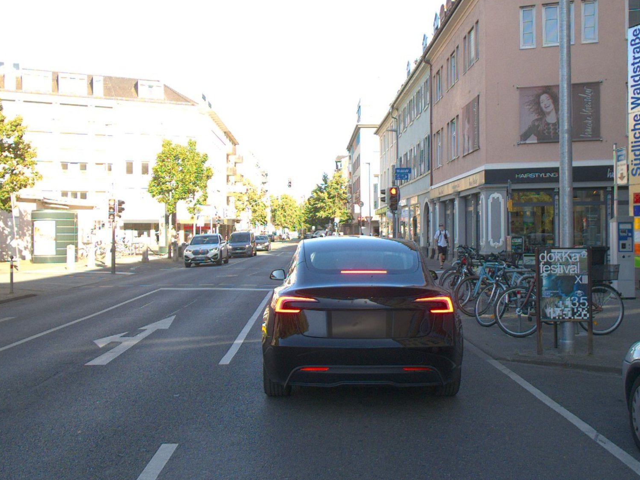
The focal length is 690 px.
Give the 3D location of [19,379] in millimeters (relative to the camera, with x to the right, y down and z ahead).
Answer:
(-3197, 1407, 7456)

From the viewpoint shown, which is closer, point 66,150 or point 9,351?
point 9,351

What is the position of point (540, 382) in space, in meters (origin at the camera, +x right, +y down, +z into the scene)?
(2.27, 1.39, 7.05)

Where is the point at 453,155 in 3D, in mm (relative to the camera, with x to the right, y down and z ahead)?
(6639, -4021, 34163)

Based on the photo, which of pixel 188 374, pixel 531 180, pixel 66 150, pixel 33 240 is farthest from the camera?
pixel 66 150

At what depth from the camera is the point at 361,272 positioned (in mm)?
5917

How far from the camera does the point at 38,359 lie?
8669mm

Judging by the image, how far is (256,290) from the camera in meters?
18.1

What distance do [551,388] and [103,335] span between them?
6.78m

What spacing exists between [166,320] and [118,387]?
17.8ft

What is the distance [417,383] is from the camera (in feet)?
18.5

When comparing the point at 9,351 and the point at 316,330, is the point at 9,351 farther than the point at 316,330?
Yes

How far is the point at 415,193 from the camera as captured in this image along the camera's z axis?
45.7 metres

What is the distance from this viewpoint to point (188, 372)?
25.1ft

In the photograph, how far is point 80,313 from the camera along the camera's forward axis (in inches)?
554

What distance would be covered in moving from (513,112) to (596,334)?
18433mm

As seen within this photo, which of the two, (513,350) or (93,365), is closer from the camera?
(93,365)

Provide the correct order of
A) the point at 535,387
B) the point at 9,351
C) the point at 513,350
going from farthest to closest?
the point at 9,351
the point at 513,350
the point at 535,387

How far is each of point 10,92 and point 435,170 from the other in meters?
57.7

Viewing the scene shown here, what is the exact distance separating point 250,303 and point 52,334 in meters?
4.89

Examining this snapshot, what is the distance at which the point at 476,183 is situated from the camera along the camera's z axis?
2858 centimetres

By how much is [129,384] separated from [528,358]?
181 inches

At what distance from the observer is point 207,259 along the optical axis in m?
34.6
